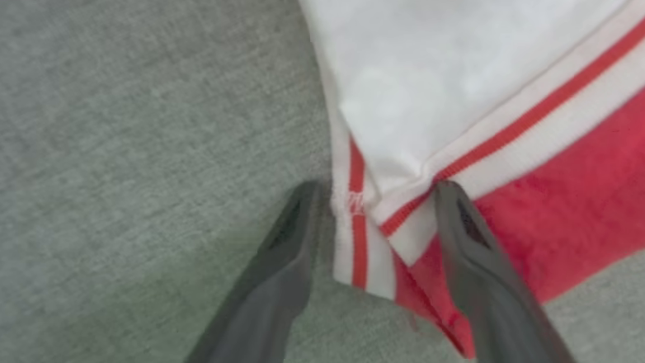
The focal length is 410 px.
[request] In three-dimensional space, how far apart are point (x=420, y=237) and point (x=97, y=85)? (Unit: centimeters) Answer in a sentence.
[reply] They're about 7.9 cm apart.
[request] Has point (x=575, y=141) got more than 5 cm of space between it and the camera?
[reply] Yep.
[request] How much distance separates the camera from point (x=561, y=147)? (Unit: centimeters) Answer in a sentence.
[reply] Point (x=561, y=147) sits about 9.4 cm away.
[request] Tell me the distance between point (x=561, y=147) and point (x=176, y=87). (Unit: centimeters) Answer in a sentence.
[reply] The distance is about 9.0 cm.
[request] From the camera, how far is point (x=176, y=87)? (Unit: centimeters) Answer in a sentence.
[reply] That's 8.6 cm.
[request] what depth is point (x=244, y=30) at
(Unit: centimeters) Tell me briefly.
[reply] About 8.2 cm from the camera.
[request] Point (x=97, y=85): less than 10 cm from camera?
[reply] Yep.
